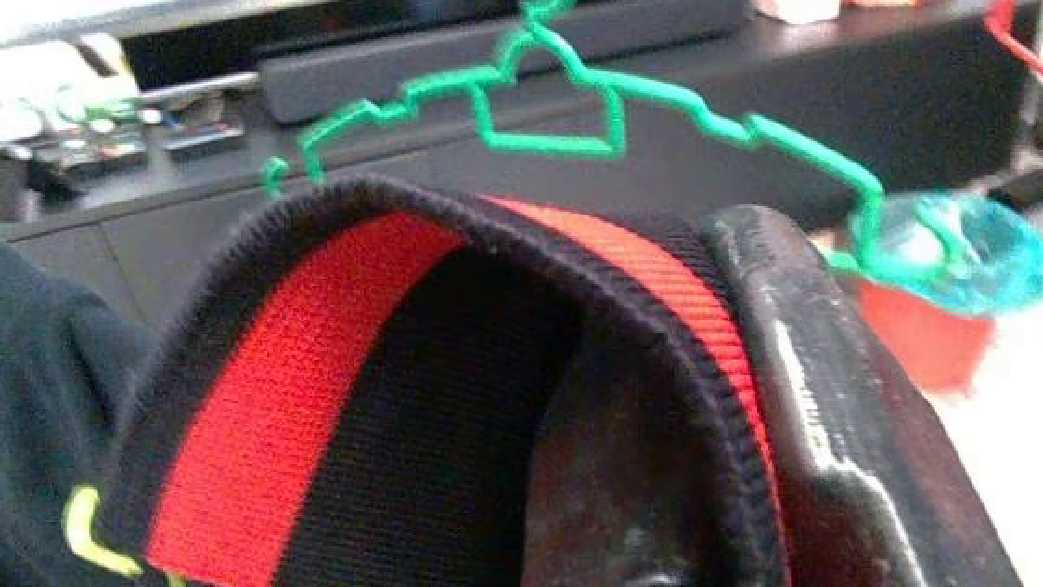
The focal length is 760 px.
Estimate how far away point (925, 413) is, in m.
0.069
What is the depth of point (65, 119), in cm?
105.2
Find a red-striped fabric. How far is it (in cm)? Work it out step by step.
Location: (266, 420)
Opposite edges: (232, 358), (336, 416)
Span in the image = √((336 - 232)² + (416 - 358)²) = 119 px
True span ≈ 1.2 cm
Distance = focal length × true span / span in the image = 760 × 1.2 / 119 = 7.7 cm
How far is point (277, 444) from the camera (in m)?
0.076
